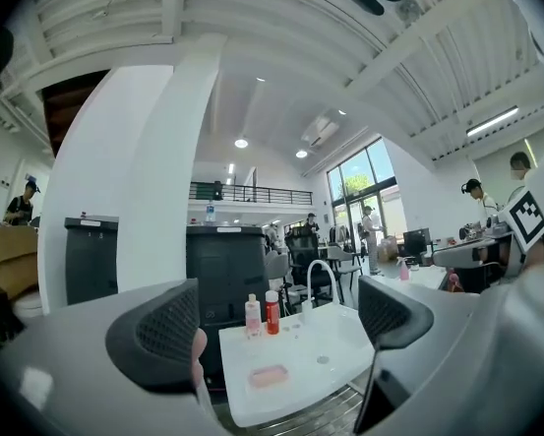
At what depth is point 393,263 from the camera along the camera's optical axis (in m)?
3.376

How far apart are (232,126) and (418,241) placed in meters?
7.165

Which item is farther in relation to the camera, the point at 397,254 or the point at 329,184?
the point at 329,184

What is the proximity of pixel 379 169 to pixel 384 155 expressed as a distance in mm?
550

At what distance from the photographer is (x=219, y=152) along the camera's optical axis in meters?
5.646

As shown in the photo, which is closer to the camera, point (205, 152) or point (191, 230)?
point (191, 230)

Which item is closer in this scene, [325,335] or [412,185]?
[325,335]

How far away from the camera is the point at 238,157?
599.4 centimetres

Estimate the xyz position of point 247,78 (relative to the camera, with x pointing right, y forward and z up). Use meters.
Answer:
(-0.805, 3.346, 4.129)

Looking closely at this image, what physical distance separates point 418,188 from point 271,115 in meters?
5.446

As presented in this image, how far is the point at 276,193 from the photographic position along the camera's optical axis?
6.759m

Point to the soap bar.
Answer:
(269, 376)

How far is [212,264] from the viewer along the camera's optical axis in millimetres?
757

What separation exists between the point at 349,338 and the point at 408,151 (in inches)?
129.41

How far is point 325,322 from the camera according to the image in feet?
2.239

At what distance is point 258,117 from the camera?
4735 mm

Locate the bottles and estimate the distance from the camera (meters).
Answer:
[272,316], 0.617 meters

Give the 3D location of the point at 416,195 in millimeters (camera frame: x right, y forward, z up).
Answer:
(4264, 3241, 605)

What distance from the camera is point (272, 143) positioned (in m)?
6.017
